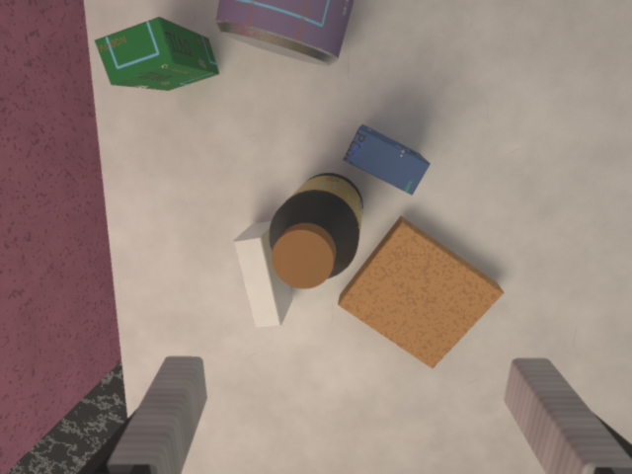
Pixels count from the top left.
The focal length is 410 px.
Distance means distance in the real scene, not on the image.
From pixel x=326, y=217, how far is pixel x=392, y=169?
0.05m.
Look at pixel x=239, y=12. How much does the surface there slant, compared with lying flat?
23°.
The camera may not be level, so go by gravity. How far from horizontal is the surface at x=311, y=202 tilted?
62°.
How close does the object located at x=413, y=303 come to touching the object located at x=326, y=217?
0.02m.
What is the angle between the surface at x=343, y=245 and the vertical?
28°.
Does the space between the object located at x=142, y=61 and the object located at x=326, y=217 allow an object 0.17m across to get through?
Nope.
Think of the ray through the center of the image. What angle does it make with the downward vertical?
18°.
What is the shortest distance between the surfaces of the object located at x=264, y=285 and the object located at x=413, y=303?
0.04m.
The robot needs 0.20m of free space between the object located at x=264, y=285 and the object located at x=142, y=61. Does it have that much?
Nope.
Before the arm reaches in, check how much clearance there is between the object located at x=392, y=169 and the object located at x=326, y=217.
0.02m.
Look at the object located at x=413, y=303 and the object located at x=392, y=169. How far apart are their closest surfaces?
0.03m.
